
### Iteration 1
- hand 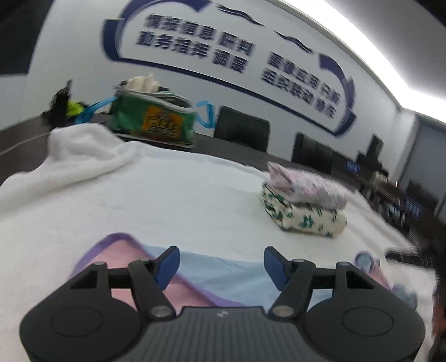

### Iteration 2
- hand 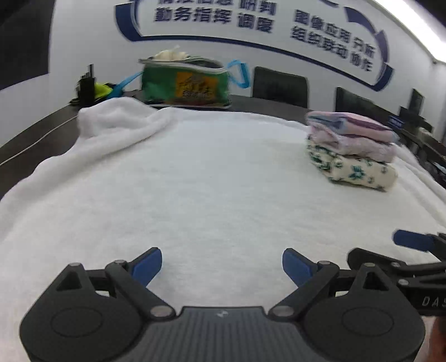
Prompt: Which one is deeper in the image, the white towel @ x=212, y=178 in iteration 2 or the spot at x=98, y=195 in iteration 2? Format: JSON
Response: {"value": "white towel @ x=212, y=178 in iteration 2"}

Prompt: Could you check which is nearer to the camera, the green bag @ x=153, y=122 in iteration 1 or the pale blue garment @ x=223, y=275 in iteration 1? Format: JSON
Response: {"value": "pale blue garment"}

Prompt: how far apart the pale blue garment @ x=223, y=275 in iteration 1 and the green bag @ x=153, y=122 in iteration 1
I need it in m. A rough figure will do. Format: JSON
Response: {"value_m": 0.5}

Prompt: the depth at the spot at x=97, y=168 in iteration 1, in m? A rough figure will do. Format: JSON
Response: {"value_m": 0.3}

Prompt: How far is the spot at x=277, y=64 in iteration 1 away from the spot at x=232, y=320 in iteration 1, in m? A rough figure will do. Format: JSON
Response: {"value_m": 3.0}

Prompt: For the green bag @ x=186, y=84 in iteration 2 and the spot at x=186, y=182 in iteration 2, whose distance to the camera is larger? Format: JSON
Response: {"value": "green bag @ x=186, y=84 in iteration 2"}

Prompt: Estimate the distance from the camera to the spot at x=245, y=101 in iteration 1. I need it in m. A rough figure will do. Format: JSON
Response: {"value_m": 2.5}

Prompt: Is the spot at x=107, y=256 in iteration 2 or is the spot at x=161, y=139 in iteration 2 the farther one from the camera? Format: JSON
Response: {"value": "spot at x=161, y=139 in iteration 2"}

